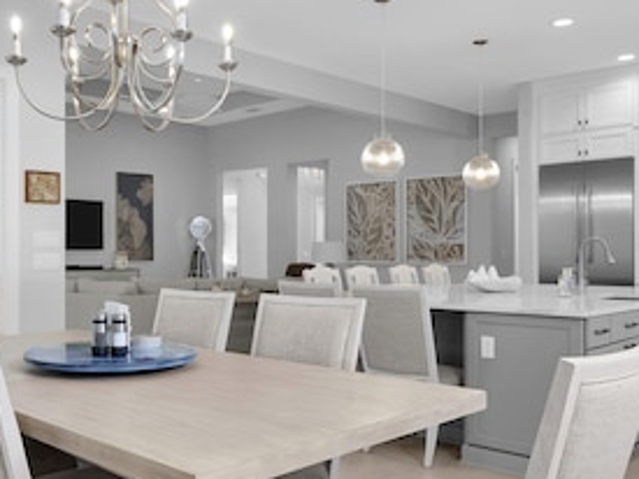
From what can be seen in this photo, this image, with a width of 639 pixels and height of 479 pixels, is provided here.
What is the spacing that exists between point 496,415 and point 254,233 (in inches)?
270

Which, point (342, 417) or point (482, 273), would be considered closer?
point (342, 417)

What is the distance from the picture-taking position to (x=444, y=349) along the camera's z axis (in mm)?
4171

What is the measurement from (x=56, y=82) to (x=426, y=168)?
5306 millimetres

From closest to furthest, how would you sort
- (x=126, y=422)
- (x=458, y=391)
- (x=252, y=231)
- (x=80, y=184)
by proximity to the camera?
1. (x=126, y=422)
2. (x=458, y=391)
3. (x=80, y=184)
4. (x=252, y=231)

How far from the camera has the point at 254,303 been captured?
5.53 m

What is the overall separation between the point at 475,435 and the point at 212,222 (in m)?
6.86

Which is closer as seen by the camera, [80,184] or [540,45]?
[540,45]

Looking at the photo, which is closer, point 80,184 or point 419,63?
point 419,63

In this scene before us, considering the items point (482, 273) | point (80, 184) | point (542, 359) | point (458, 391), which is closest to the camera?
point (458, 391)

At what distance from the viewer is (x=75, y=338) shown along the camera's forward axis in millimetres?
2874

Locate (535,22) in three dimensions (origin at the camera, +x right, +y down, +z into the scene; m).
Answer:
(1.51, -1.55, 5.50)

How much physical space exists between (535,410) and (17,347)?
93.1 inches

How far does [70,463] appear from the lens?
2.31 metres

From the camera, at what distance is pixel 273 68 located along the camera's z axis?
6.30m

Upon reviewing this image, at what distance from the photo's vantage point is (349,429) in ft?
4.87

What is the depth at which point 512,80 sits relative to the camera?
7.31 metres

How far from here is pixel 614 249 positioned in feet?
22.3

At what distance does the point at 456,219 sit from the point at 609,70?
2346 mm

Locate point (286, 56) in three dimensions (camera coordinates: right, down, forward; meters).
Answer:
(-0.31, -1.58, 6.29)

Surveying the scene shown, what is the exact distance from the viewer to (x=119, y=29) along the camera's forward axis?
244 cm

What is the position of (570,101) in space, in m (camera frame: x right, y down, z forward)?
(2.28, -1.28, 7.17)

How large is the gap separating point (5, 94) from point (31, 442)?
263 centimetres
